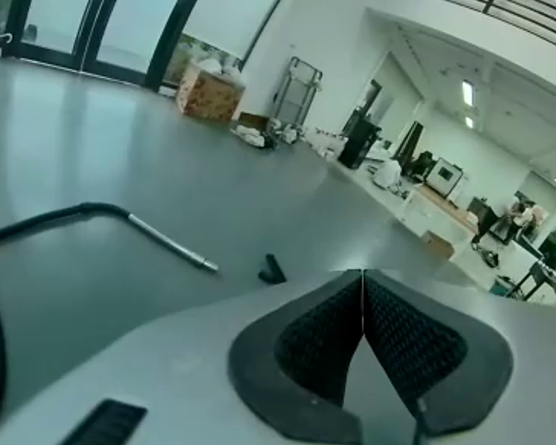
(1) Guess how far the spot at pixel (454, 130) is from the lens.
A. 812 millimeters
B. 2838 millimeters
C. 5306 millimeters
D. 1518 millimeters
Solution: C. 5306 millimeters
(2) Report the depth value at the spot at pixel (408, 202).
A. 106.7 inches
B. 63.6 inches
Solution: A. 106.7 inches
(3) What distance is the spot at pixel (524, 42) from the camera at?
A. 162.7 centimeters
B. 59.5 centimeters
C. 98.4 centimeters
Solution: C. 98.4 centimeters
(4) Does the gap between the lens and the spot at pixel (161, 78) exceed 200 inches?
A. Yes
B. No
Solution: B. No
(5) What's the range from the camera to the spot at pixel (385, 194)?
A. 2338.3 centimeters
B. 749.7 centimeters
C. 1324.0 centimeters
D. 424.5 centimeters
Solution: D. 424.5 centimeters
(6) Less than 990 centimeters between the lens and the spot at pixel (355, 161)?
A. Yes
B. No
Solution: A. Yes
